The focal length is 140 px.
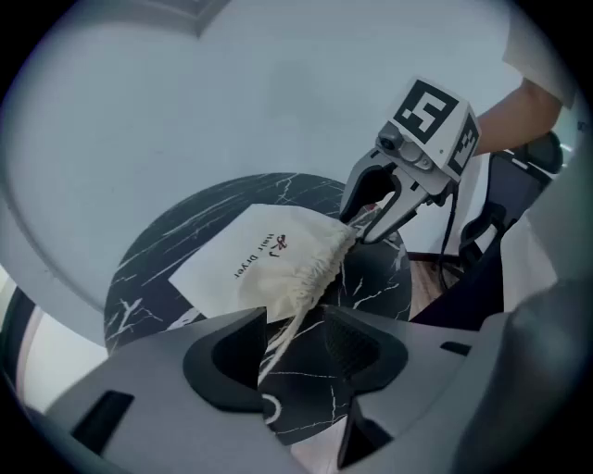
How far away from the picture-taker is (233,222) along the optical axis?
33.2 cm

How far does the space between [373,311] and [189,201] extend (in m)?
0.682

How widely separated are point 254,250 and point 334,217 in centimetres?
19.4

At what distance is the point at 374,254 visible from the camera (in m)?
0.230

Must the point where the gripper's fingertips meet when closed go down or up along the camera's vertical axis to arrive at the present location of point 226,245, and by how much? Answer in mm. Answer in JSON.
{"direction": "up", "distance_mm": 39}

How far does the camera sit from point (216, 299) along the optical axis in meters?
0.189

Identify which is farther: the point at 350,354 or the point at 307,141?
the point at 307,141

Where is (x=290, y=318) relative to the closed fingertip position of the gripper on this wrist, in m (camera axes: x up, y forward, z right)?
(-0.049, 0.053, -0.013)

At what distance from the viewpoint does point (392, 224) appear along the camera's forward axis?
137 millimetres

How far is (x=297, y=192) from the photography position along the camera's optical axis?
0.432 meters

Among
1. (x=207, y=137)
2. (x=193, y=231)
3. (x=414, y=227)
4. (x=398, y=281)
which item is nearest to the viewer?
(x=398, y=281)

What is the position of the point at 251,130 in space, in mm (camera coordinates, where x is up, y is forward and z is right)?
(564, 597, -223)

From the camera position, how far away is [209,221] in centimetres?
35.4

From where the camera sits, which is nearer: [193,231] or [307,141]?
[193,231]

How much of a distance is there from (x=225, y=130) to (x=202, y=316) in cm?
86.5

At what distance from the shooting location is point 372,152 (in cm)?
15.3

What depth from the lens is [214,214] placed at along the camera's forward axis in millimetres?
380

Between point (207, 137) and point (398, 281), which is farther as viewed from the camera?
point (207, 137)

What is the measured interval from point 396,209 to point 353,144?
62.6 cm

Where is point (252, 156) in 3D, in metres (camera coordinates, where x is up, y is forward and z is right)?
(0.453, 0.687, -0.233)

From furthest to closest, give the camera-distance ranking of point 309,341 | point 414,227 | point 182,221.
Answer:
point 414,227 → point 182,221 → point 309,341

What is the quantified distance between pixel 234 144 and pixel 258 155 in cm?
15.4

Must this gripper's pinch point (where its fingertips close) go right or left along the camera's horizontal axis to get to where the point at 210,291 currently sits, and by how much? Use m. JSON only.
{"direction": "left", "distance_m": 0.144}

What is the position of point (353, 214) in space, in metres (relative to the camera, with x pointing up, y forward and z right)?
(0.037, 0.197, 0.087)

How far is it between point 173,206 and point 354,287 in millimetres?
693

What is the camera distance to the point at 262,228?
0.298m

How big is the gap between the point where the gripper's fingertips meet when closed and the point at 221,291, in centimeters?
15.5
